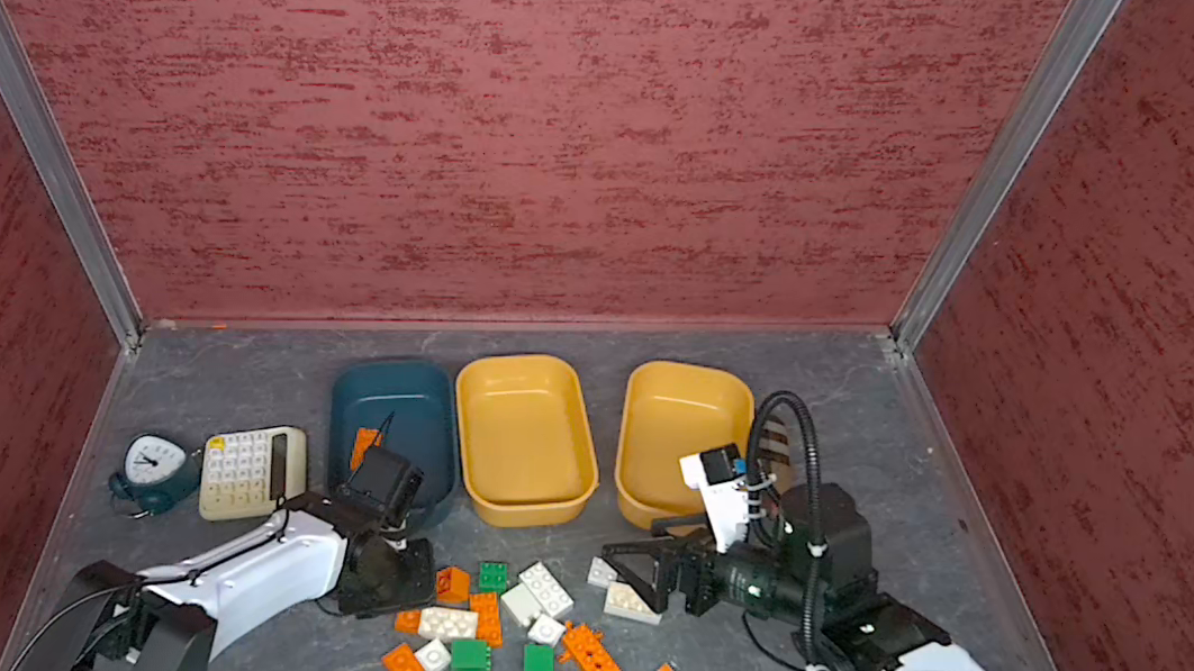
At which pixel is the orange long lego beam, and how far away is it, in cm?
(585, 650), 90.4 cm
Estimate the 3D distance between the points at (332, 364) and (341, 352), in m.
0.029
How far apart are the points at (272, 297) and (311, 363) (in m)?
0.131
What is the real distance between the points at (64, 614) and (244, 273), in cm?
81.7
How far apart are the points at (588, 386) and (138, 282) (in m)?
0.689
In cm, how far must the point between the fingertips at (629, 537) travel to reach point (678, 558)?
9.6
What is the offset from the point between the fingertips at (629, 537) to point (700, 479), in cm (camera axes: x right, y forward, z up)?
5.3, -7.1, 6.5
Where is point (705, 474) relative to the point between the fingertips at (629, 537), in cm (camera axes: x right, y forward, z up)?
5.6, -7.4, 6.9
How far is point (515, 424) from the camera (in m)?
1.116
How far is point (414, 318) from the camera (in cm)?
128.7
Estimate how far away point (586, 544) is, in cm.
100.8
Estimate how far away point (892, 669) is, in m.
0.584
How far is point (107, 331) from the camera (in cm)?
124.6
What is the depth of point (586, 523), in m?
1.026
